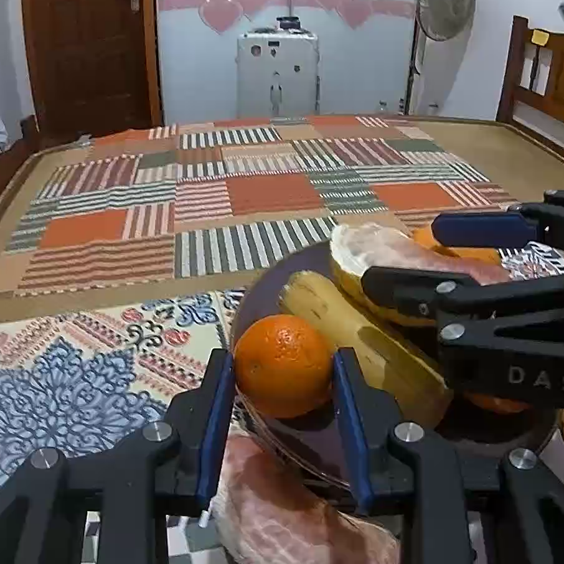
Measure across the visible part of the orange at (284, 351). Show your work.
Actual span ≈ 3.4 cm
Endpoints: (284, 314), (284, 419)
Span in the image = 419 - 314 = 105 px
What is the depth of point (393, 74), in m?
2.01
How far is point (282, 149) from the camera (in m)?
0.99
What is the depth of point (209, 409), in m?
0.09
